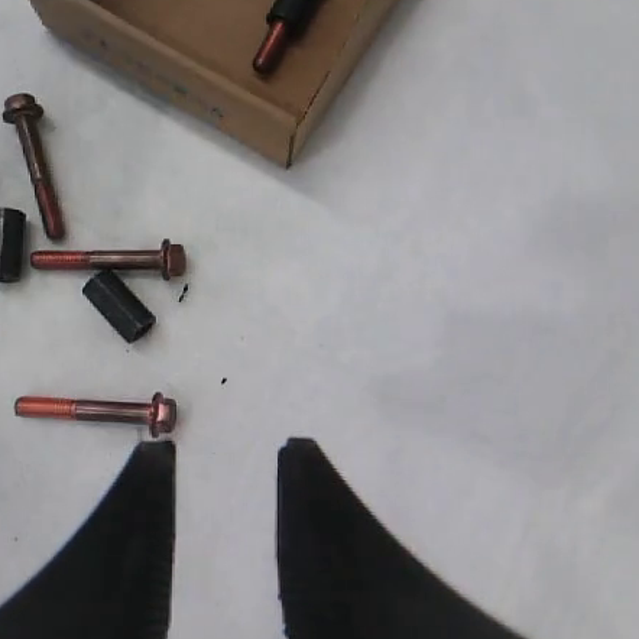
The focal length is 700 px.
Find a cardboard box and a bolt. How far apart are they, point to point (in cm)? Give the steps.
Cardboard box: pixel (175, 20), depth ≈ 36.4 cm
Bolt: pixel (23, 113), depth ≈ 34.3 cm
Difference across the image ≈ 8.9 cm
Depth difference = 36.4 - 34.3 = 2.1 cm
Straight-line distance = √(difference across the image² + depth difference²) = √(8.9² + 2.1²) = 9.1 cm
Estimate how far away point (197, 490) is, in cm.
31.8
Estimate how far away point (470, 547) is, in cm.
31.1
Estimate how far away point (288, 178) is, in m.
0.346
